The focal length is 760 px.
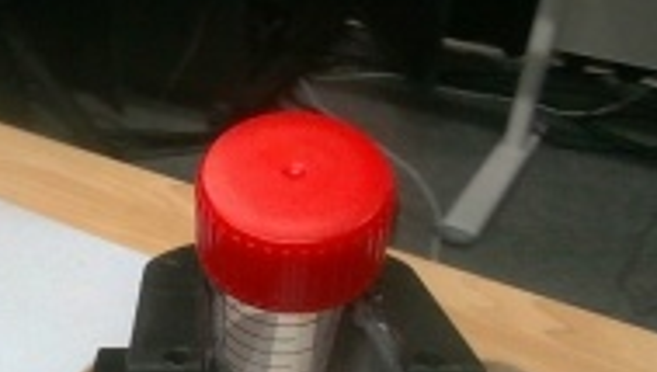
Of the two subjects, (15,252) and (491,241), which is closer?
(15,252)

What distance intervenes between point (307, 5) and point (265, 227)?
6.350ft

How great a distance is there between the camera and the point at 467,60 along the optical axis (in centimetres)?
221.1

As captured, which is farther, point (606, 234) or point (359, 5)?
point (359, 5)

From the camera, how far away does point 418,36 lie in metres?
1.724

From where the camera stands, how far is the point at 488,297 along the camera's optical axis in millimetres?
429

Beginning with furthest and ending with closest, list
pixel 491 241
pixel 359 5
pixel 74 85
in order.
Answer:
pixel 359 5
pixel 74 85
pixel 491 241

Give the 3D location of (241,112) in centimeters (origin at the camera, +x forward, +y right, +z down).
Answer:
(173.7, -20.1, -16.4)

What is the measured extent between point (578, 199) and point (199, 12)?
85.3 centimetres

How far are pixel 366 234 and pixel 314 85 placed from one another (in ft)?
6.471

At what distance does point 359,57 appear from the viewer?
2.187 metres

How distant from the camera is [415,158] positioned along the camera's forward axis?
176.5 centimetres

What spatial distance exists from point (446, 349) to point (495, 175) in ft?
5.261

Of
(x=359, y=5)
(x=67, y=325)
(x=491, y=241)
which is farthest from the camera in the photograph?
(x=359, y=5)

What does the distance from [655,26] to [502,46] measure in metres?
0.640

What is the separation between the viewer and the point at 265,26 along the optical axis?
178.6 centimetres

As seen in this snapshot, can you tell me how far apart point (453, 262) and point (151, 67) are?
73.5 cm

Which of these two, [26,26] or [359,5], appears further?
[359,5]

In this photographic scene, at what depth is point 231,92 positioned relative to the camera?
167.9 cm

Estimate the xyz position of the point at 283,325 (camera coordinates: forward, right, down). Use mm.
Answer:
(85, -5, 16)

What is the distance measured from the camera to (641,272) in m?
1.453

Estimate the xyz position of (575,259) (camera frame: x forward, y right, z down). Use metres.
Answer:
(1.477, 0.444, 0.139)

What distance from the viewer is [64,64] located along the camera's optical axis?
159.7 centimetres
